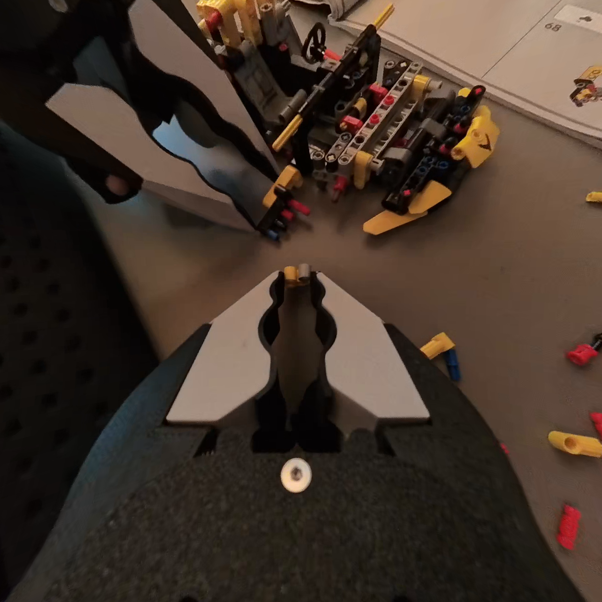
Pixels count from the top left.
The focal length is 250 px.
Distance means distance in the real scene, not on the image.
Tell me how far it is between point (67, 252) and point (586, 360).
300 millimetres
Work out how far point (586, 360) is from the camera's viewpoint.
119 millimetres
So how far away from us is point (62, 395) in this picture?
138 millimetres
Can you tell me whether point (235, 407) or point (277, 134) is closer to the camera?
point (235, 407)
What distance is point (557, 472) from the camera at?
113 millimetres
